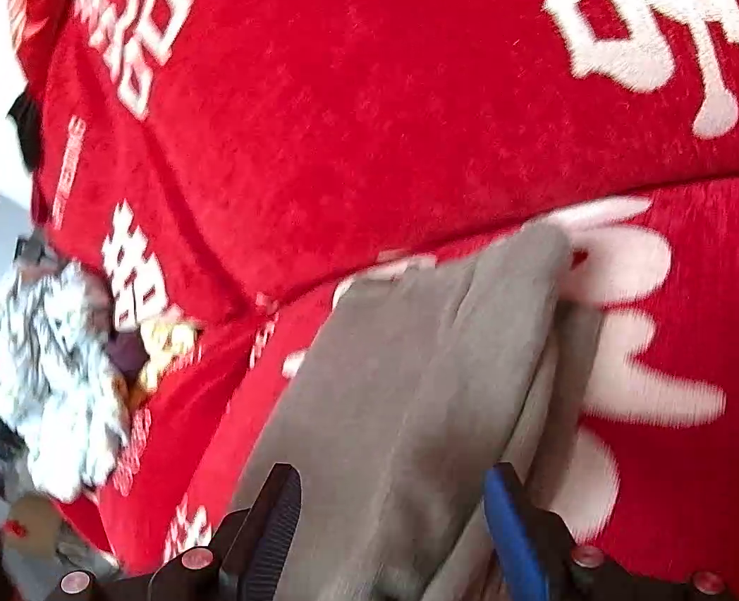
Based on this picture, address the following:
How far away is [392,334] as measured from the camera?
0.285 meters

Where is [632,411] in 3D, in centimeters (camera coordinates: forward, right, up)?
(16.7, 11.9, -4.7)

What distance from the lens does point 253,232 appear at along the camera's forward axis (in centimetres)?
43.6

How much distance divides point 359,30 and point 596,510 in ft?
0.932

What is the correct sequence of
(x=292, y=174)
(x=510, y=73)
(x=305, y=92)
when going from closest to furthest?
(x=510, y=73) → (x=305, y=92) → (x=292, y=174)

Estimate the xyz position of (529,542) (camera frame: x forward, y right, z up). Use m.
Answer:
(0.076, 0.033, -0.050)

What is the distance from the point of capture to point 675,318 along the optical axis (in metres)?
0.178

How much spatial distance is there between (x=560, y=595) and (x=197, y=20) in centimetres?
40.0

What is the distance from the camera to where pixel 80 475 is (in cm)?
84.6

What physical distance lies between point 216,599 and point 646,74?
0.846 feet

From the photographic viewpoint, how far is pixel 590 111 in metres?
0.199

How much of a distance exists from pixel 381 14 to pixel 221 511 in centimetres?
42.1

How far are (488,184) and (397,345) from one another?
12.4 cm

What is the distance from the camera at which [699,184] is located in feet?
0.696

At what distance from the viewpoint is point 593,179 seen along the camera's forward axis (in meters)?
0.243

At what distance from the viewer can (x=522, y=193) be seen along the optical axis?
0.905ft

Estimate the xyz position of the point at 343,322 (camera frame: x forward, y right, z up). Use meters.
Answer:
(0.332, -0.020, -0.017)

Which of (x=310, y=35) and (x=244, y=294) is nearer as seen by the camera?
(x=310, y=35)

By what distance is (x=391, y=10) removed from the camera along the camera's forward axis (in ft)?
0.693

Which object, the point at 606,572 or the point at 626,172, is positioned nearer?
the point at 606,572

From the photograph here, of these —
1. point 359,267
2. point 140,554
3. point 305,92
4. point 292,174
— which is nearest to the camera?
point 305,92

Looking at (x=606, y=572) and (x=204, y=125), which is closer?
(x=606, y=572)

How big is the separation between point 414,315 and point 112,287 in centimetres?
90.1
